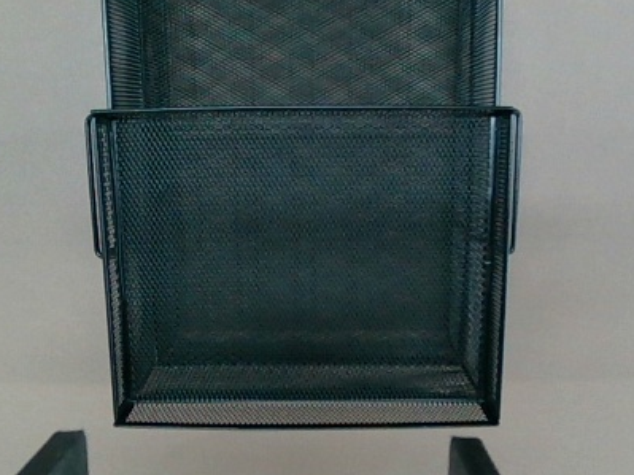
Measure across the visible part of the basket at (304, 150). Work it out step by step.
Physical size: about 26.2 cm
Opposite edges: (91, 171), (517, 171)
Size in the image = 517 - 91 = 426 px
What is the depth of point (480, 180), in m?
0.41
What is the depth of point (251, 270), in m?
0.53
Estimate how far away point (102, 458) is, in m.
0.56
